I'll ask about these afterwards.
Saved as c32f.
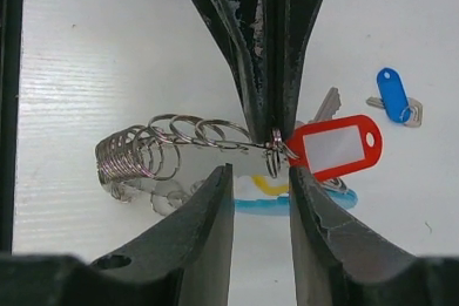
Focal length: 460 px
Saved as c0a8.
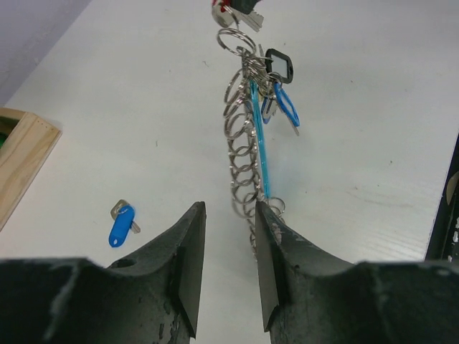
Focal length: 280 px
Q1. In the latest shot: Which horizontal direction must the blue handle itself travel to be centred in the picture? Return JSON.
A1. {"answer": "right"}

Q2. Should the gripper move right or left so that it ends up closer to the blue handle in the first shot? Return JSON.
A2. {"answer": "right"}

